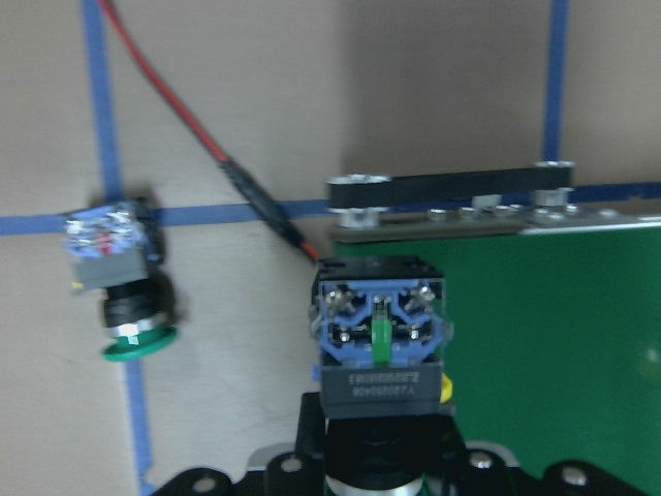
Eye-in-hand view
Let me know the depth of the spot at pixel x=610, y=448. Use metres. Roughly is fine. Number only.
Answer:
0.23
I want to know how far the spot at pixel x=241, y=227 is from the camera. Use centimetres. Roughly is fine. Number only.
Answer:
26
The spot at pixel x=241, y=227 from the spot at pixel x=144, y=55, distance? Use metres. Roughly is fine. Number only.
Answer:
0.10
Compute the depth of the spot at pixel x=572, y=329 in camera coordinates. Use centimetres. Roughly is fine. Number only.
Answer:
21
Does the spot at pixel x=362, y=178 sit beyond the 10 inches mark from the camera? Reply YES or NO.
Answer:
NO
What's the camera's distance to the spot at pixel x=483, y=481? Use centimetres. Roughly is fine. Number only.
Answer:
10
